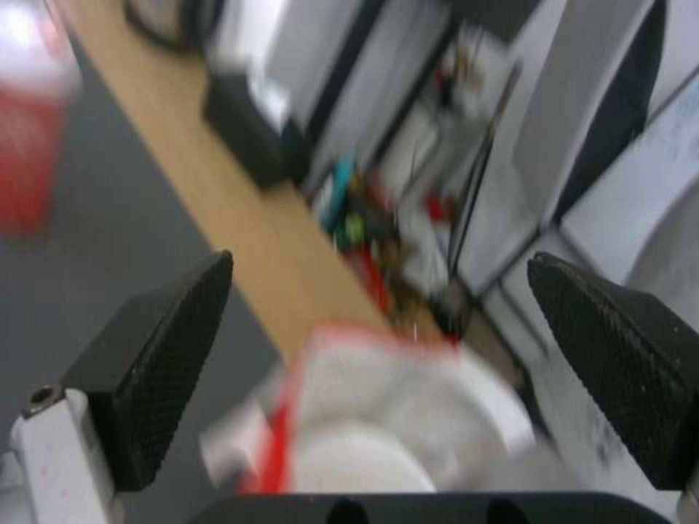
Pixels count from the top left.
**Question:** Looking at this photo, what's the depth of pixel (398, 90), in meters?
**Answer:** 1.26 m

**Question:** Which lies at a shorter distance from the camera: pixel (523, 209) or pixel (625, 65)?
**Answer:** Pixel (625, 65)

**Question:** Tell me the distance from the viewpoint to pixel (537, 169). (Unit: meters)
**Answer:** 1.52 m

